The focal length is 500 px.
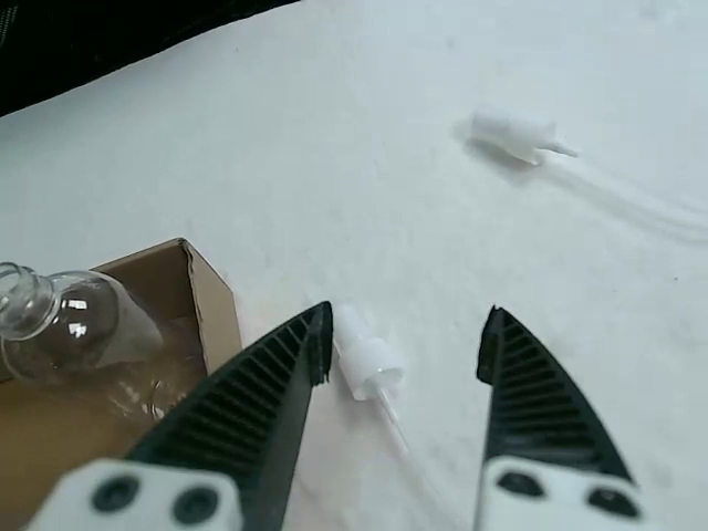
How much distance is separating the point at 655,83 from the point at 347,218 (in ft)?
0.663

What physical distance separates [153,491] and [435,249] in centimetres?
20.8

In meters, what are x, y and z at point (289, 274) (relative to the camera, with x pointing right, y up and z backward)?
(-0.040, -0.005, -0.273)

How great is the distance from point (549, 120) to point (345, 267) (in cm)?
15.1

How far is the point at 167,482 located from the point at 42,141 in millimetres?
410

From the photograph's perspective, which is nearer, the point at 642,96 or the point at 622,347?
the point at 622,347

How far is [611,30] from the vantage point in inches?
13.16

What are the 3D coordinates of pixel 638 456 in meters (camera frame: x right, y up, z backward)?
(0.107, -0.074, -0.194)

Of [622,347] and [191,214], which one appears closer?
[622,347]

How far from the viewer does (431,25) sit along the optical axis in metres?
0.374

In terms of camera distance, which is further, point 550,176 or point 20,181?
point 20,181

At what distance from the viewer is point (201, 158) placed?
342 mm

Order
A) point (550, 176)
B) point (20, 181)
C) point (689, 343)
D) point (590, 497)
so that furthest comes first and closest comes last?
point (20, 181)
point (550, 176)
point (689, 343)
point (590, 497)

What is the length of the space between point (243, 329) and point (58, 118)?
11.02 inches

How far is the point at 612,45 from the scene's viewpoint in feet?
1.068

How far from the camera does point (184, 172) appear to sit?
0.338 meters

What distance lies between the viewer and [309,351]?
127 mm

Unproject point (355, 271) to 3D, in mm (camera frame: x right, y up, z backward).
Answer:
(-4, -3, -266)

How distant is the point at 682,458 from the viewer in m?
0.190

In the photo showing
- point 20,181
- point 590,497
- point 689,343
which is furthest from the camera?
point 20,181

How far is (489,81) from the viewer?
32.8 cm

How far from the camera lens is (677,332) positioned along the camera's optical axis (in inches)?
8.53

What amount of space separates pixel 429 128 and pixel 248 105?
0.139 m
